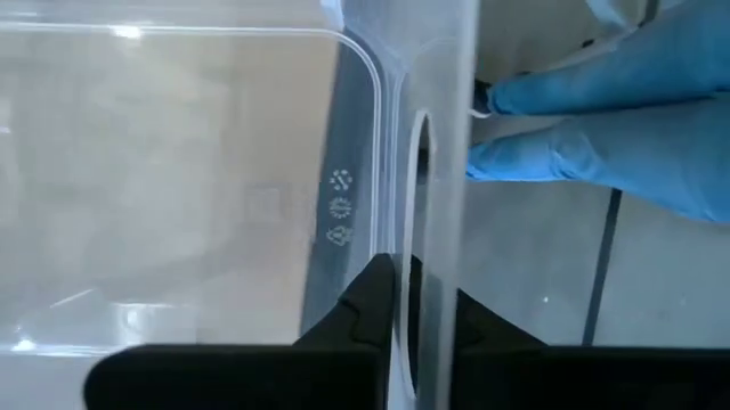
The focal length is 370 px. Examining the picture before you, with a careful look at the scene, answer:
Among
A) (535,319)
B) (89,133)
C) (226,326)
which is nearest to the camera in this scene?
(89,133)

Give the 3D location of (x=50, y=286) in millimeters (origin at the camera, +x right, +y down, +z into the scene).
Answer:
(-146, 36, 168)

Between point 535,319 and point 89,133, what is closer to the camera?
point 89,133

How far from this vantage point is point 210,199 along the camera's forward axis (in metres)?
0.190

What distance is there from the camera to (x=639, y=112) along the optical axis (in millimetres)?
526

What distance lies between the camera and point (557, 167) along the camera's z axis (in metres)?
0.673

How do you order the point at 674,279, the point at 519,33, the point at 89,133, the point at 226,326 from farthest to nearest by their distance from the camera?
1. the point at 674,279
2. the point at 519,33
3. the point at 226,326
4. the point at 89,133

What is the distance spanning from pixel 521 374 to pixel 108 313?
202mm

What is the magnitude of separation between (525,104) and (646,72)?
34.4 cm

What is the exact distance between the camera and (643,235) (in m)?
1.433

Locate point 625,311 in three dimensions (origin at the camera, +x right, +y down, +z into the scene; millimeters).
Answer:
(1029, 412, 1459)

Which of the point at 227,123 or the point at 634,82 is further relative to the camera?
the point at 634,82

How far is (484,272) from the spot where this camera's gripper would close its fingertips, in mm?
1148

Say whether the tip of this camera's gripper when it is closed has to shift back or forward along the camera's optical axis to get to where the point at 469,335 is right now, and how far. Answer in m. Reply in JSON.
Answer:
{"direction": "back", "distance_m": 0.048}

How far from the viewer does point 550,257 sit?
1.284 metres

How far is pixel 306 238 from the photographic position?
21.3cm

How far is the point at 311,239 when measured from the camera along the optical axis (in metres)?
0.214

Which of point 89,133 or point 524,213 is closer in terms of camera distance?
point 89,133

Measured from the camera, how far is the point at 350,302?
0.074 metres

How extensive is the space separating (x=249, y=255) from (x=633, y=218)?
1612mm

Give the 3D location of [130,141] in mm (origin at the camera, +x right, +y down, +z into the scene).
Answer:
(-111, -31, 172)

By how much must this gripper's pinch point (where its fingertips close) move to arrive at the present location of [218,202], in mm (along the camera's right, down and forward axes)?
(-88, -22, 82)

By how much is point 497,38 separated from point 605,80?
0.588 meters

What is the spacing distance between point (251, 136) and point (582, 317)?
61.28 inches

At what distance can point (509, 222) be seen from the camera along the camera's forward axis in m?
1.183

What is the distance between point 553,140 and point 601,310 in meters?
1.076

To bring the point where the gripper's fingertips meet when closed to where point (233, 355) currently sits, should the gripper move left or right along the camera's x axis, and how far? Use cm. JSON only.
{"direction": "left", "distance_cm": 2.3}
